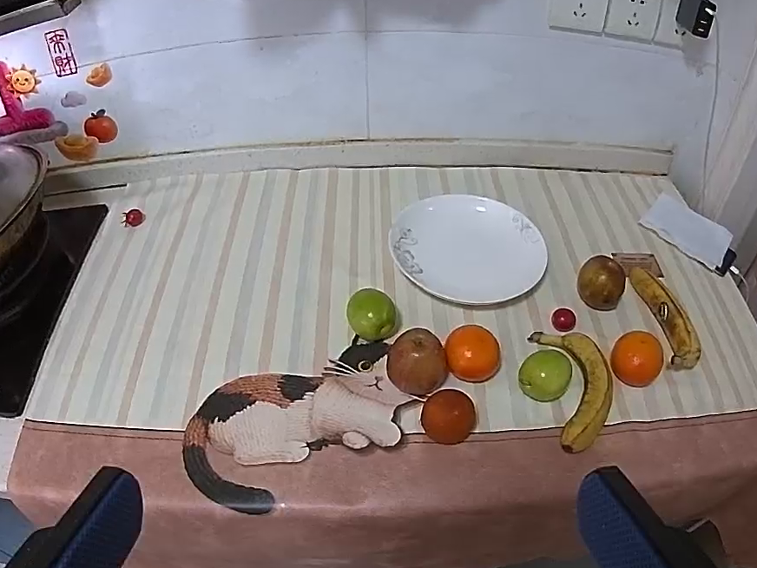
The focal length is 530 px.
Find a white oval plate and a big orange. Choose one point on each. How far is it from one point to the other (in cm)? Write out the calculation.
White oval plate: at (466, 247), depth ≈ 69.4 cm
Big orange: at (471, 349), depth ≈ 54.1 cm
Gap across the image ≈ 12.8 cm
Depth gap = 69.4 - 54.1 = 15.3 cm
Total distance = √(gap across the image² + depth gap²) = √(12.8² + 15.3²) = 19.9 cm
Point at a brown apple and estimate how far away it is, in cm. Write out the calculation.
Position in the image: (418, 369)
Opposite edges: (417, 328), (417, 395)
Apparent size = 395 - 328 = 67 px
Physical size ≈ 6.8 cm
Depth = focal length × physical size / apparent size = 530 × 6.8 / 67 = 53.8 cm
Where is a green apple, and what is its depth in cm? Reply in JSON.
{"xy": [543, 377], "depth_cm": 51.7}
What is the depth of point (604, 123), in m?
0.760
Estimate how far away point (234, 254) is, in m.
0.707
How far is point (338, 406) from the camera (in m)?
0.547
